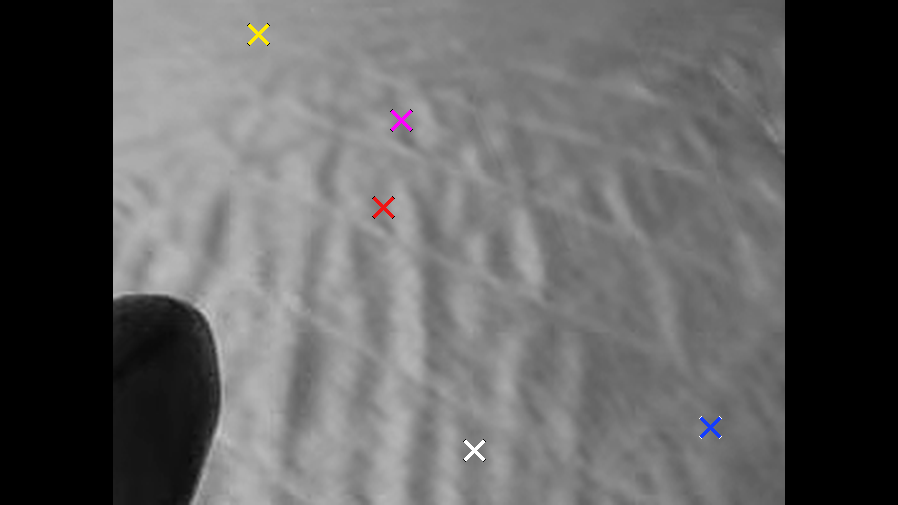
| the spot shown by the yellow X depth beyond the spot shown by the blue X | 50.6 centimeters |
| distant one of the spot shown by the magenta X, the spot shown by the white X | the spot shown by the magenta X |
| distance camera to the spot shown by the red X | 70.8 centimeters |
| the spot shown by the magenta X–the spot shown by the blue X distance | 40.9 centimeters |
